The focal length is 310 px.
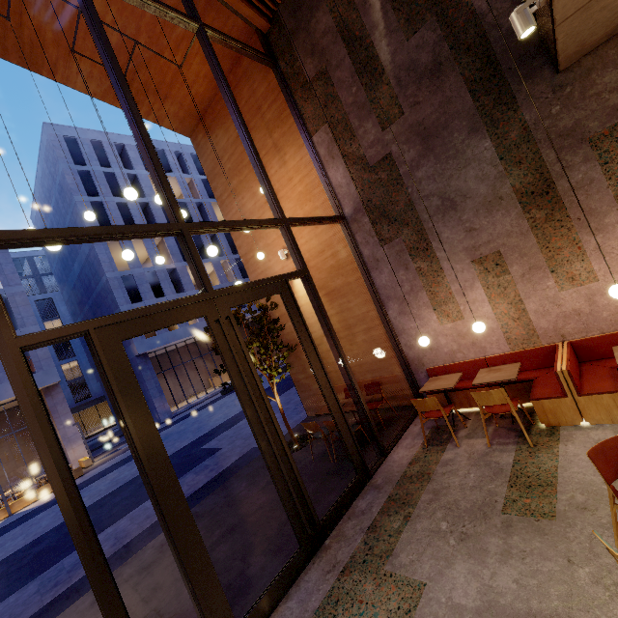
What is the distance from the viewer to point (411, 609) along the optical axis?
111 inches

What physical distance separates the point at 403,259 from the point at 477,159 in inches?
83.7

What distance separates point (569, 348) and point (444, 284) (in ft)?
7.12

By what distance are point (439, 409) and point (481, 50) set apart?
584cm

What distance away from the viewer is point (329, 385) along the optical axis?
5.10 m

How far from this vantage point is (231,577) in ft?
13.7

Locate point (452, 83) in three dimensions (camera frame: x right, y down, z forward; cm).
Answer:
(241, -379, 519)

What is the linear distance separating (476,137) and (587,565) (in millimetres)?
5653

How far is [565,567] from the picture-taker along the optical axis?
2.63 m

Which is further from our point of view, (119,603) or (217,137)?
(217,137)

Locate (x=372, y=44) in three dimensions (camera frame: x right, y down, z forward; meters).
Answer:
(1.19, -4.98, 5.82)

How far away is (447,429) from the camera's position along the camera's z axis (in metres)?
5.55

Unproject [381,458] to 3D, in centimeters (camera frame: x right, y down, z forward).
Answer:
(128, 261, 541)

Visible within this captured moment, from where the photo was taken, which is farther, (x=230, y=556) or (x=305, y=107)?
(x=305, y=107)

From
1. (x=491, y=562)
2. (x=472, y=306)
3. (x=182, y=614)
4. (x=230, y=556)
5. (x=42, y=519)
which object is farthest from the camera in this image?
(x=42, y=519)

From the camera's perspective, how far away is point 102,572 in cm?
258

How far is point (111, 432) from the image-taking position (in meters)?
36.4

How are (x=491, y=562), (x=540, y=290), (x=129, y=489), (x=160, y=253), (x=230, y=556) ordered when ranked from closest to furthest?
(x=491, y=562) → (x=230, y=556) → (x=540, y=290) → (x=129, y=489) → (x=160, y=253)

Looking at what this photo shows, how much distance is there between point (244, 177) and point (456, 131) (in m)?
5.62

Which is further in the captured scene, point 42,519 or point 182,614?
point 42,519

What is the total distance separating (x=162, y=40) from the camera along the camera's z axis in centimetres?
718

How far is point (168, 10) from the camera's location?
525cm

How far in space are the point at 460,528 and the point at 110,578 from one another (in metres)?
3.46
